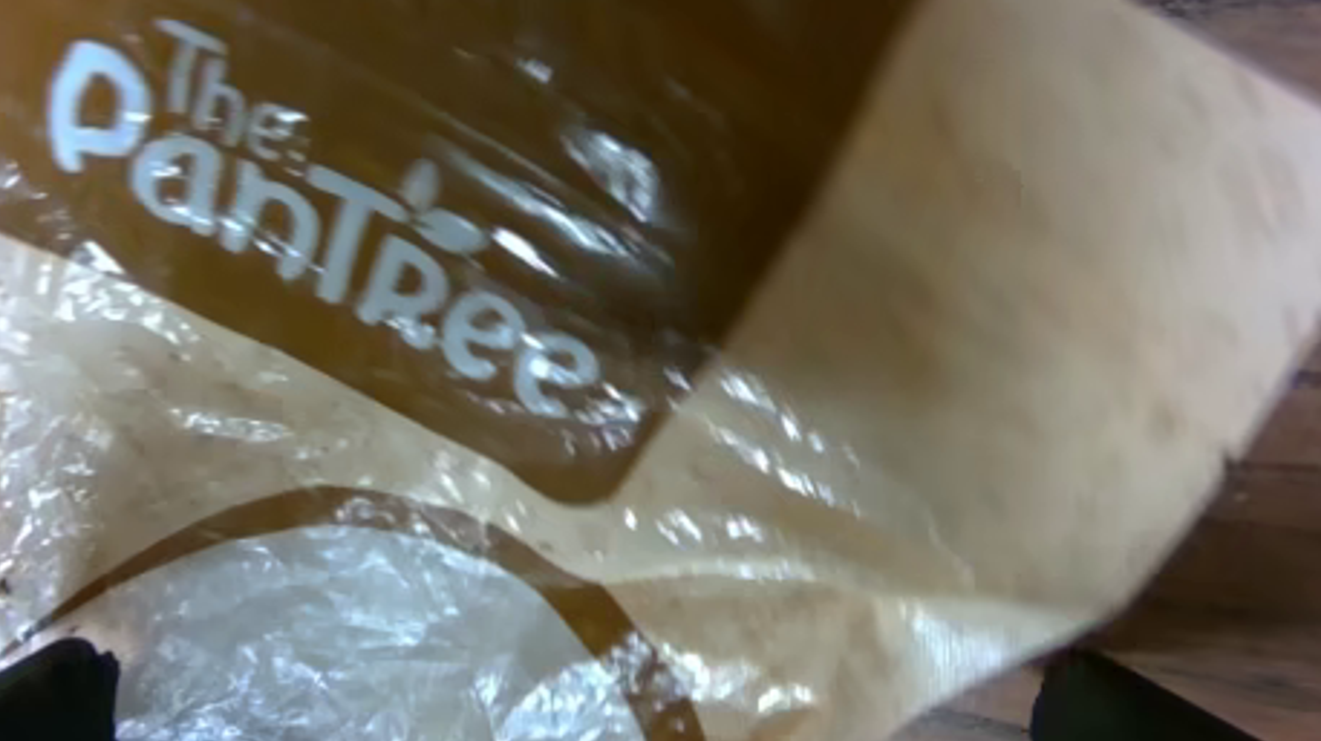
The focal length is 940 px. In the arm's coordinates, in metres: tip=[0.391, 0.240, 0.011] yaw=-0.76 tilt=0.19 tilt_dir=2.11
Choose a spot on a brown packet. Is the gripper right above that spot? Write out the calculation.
Brown packet: at (569, 321)
Spot straight below the gripper: (610, 638)
Offset right in the picture ≈ -0.005 m
Offset up in the picture ≈ 0.035 m
Picture right, in the arm's axes = (cos(yaw), sin(yaw)) = (cos(-0.76), sin(-0.76)) = (0.725, -0.689)
Picture up, in the arm's axes = (-sin(yaw), cos(yaw)) = (0.689, 0.725)
Move = offset right × picture right + offset up × picture up = -0.005 × (0.725, -0.689) + 0.035 × (0.689, 0.725) = (0.020, 0.029) m
New position = tip + move = (0.391, 0.240) + (0.020, 0.029) = (0.411, 0.269) m
Distance to move = √(0.020² + 0.029²) = 0.035 m
Lined up (within 0.02 m)? 0.035 ≥ 0.02, so no
